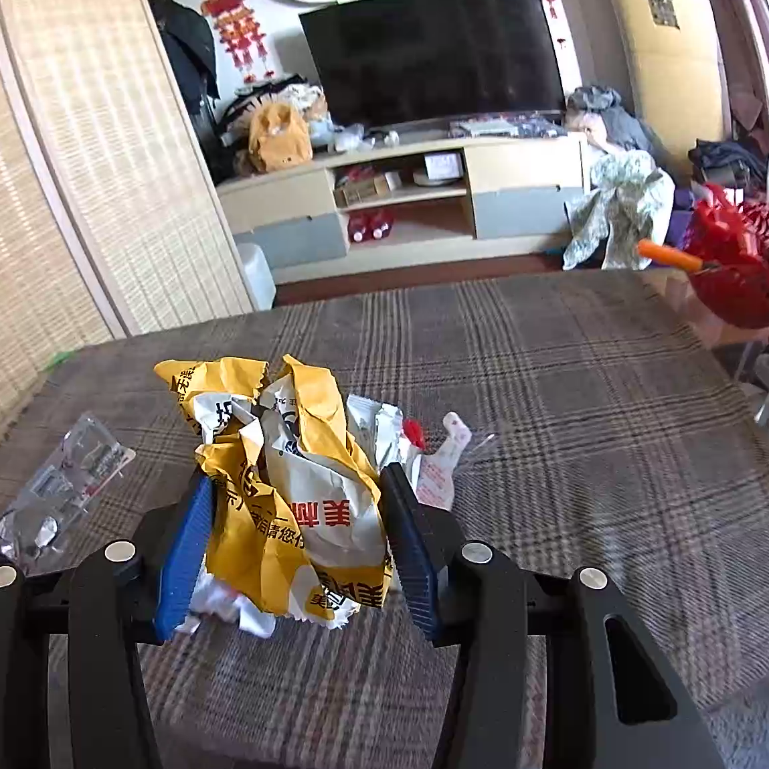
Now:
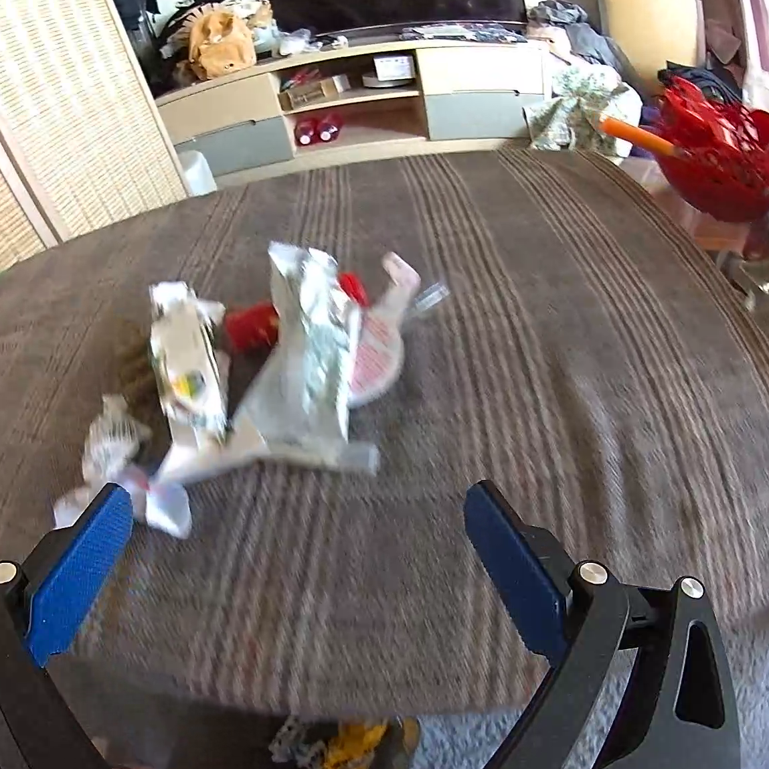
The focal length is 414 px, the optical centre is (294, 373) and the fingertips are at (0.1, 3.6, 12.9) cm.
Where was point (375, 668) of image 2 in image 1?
[415, 739]
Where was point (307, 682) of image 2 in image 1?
[361, 749]
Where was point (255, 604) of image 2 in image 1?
[323, 692]
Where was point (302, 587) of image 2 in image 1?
[363, 680]
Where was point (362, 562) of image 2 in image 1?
[411, 662]
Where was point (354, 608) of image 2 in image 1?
[402, 696]
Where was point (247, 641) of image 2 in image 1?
[315, 719]
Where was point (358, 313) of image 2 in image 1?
[417, 459]
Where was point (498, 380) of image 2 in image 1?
[530, 518]
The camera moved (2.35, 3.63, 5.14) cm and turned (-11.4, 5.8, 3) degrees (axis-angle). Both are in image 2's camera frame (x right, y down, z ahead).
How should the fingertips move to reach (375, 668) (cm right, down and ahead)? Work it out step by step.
In image 1: (415, 739)
Lens distortion: too large to triangulate
Estimated depth ≈ 13.9 cm
Right of the camera ≈ 3.4 cm
Down from the camera ≈ 12.4 cm
From the fingertips = (right, down, depth) - fingertips = (3.4, 12.4, 13.9) - (0.1, 3.6, 12.9) = (3.3, 8.8, 1.0) cm
Between the fingers? no
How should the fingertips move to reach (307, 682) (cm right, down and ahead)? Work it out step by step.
In image 1: (361, 749)
Lens distortion: too large to triangulate
Estimated depth ≈ 14.2 cm
Right of the camera ≈ 0.6 cm
Down from the camera ≈ 13.3 cm
From the fingertips = (right, down, depth) - fingertips = (0.6, 13.3, 14.2) - (0.1, 3.6, 12.9) = (0.5, 9.7, 1.3) cm
Between the fingers? no
